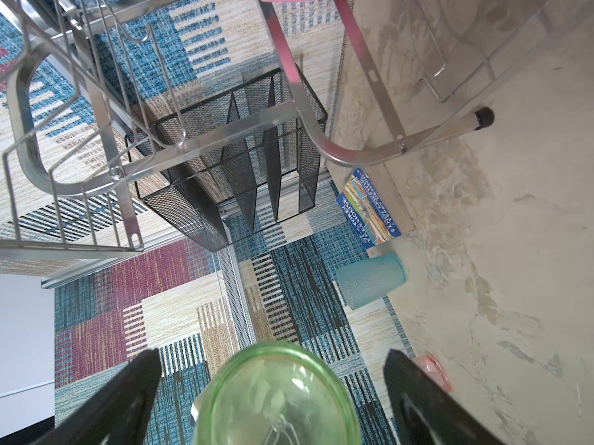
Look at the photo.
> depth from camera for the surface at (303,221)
about 0.785 meters
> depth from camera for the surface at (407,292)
about 0.527 meters
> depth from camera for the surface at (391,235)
about 0.447 meters
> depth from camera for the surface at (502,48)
about 0.209 meters
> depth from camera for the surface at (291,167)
about 0.710 meters
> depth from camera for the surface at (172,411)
about 0.623 meters
